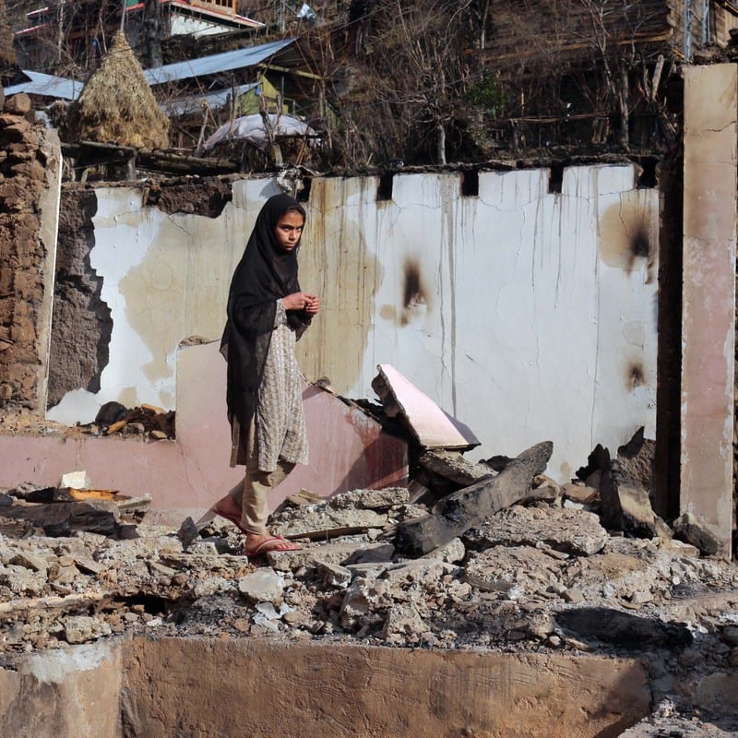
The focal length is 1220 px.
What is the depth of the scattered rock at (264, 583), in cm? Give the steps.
Edges: (237, 585), (284, 585)
Real size ≈ 17.9 cm
Size in the image = 284 - 237 = 47 px
Depth = focal length * real size / size in the image = 1220 * 17.9 / 47 = 464.6 cm
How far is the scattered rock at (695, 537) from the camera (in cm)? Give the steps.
Edges: (674, 519), (724, 554)
Real size ≈ 29.7 cm
Size in the image = sqrt((724 - 674)^2 + (554 - 519)^2) = 61 px
Depth = focal length * real size / size in the image = 1220 * 29.7 / 61 = 594.0 cm
